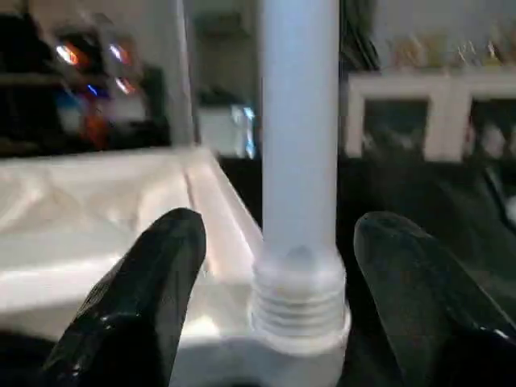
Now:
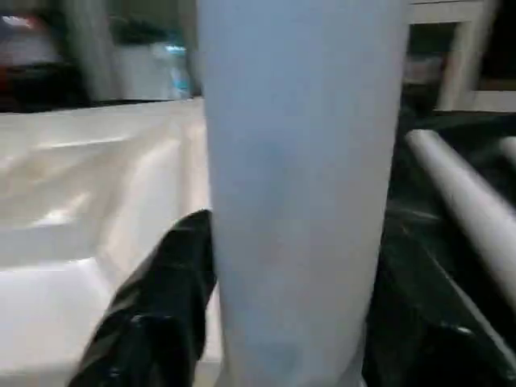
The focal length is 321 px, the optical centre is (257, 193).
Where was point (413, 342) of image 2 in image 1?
on the gripper
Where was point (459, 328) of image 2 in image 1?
on the gripper
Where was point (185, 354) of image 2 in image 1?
on the gripper
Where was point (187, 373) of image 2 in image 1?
on the gripper
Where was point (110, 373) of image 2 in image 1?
on the gripper
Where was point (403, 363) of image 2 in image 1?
on the gripper
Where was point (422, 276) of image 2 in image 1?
on the gripper
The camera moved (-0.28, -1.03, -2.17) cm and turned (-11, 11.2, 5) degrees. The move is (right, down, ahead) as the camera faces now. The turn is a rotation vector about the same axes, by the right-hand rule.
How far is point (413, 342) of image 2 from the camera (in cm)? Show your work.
Same point in image 1: it moves with the camera, so can't triangulate
Depth ≈ 6.1 cm
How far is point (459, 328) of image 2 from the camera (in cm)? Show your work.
Same point in image 1: it moves with the camera, so can't triangulate
Depth ≈ 5.5 cm
